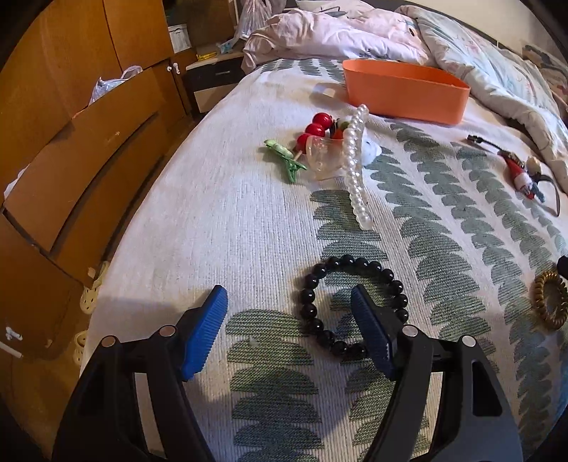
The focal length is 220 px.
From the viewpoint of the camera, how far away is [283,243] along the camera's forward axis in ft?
0.472

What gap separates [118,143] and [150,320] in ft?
2.546

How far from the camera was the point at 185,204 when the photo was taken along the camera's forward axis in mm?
179

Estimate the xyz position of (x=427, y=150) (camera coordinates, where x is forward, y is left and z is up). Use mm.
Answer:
(198, -161, 92)

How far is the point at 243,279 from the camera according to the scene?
0.423 feet

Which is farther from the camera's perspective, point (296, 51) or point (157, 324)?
point (296, 51)

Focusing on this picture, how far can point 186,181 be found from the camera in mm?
204

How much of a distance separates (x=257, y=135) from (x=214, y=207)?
11.2 centimetres

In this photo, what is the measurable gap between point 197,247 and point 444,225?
189 millimetres

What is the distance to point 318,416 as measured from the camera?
0.265 ft

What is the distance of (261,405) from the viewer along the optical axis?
0.086m

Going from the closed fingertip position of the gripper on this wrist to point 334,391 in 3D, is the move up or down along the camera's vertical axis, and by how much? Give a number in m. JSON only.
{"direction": "down", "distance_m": 0.047}

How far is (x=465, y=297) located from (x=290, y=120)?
25.5 cm

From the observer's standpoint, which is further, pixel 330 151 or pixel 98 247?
pixel 98 247

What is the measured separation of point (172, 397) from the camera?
0.141 ft

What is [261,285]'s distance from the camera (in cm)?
12.7

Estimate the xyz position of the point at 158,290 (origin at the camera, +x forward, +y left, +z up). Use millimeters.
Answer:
(129, 87, -40)

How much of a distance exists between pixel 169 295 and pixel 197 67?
142.3 centimetres

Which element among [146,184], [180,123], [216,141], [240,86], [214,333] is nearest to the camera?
[214,333]

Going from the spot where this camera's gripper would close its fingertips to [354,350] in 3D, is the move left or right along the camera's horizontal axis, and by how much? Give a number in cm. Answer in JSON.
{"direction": "right", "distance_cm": 3.7}

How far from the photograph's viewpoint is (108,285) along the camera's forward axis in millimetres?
147

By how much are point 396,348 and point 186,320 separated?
85mm

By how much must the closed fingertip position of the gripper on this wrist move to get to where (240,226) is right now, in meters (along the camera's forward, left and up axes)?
(0.022, 0.031, 0.039)

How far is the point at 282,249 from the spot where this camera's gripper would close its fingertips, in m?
0.026

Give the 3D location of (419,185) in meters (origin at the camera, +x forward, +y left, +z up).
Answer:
(0.177, -0.127, 0.044)

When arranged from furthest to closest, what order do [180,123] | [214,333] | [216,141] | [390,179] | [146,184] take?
[180,123], [146,184], [216,141], [390,179], [214,333]
